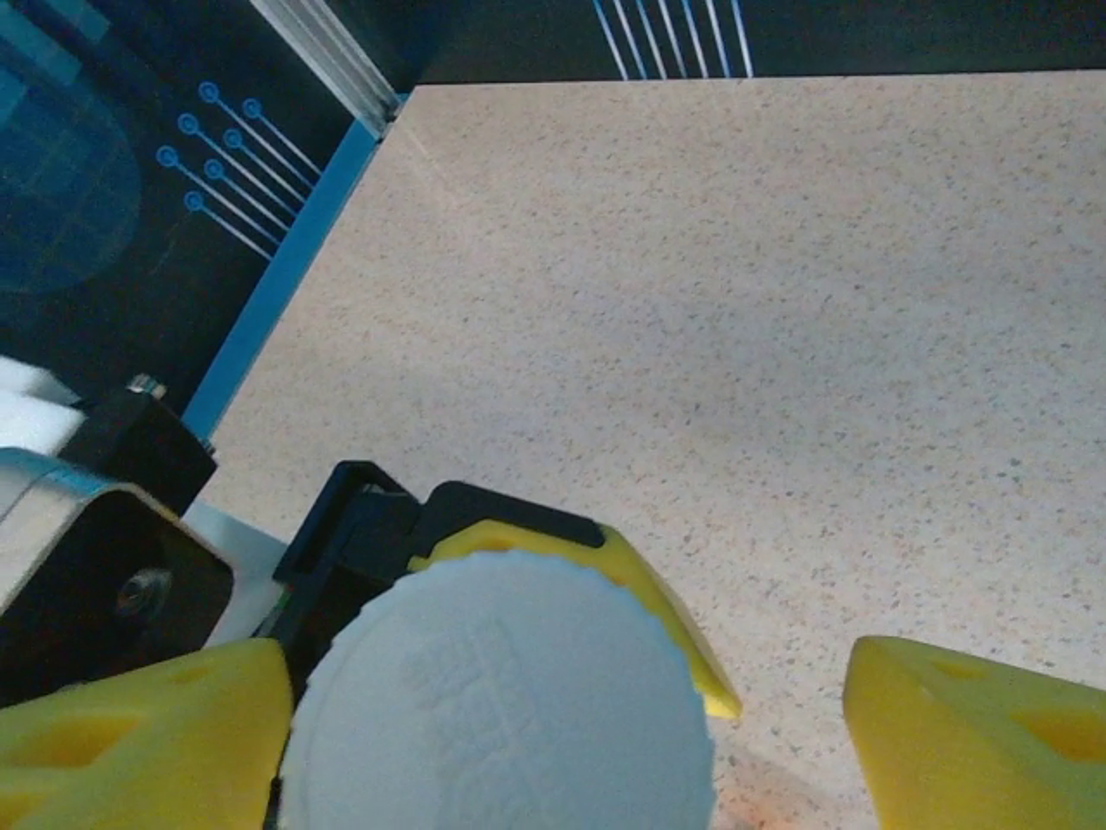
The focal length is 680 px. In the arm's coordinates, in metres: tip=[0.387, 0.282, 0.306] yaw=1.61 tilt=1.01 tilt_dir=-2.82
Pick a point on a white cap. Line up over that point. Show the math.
White cap: pixel (505, 692)
Going straight down, the gripper lands at: (565, 673)
Gap right in the picture ≈ 0.002 m
Gap up in the picture ≈ -0.005 m
Picture right, in the arm's axes = (cos(yaw), sin(yaw)) = (cos(1.61), sin(1.61)) = (-0.039, 0.999)
Picture up, in the arm's axes = (-sin(yaw), cos(yaw)) = (-0.999, -0.039)
Move = gap right × picture right + gap up × picture up = 0.002 × (-0.039, 0.999) + (-0.005) × (-0.999, -0.039) = (0.005, 0.002) m
Goal = tip + move = (0.387, 0.282) + (0.005, 0.002) = (0.392, 0.284) m
Distance to move = √(0.005² + 0.002²) = 0.005 m
Lined up before moving (within 0.02 m)? 0.005 < 0.02, so yes
